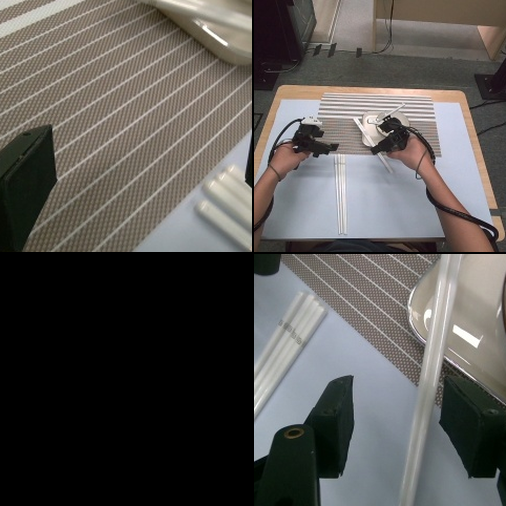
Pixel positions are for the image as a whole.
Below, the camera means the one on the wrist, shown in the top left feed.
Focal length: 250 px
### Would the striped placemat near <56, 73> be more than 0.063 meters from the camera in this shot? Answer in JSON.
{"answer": true}

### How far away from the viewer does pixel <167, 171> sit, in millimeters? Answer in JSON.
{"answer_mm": 140}

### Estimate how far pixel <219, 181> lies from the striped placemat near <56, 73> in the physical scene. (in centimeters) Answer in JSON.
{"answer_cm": 11}

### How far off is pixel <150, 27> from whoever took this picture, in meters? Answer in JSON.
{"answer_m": 0.19}

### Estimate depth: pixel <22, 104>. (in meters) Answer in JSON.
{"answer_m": 0.14}

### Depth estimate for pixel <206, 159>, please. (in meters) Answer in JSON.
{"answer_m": 0.15}

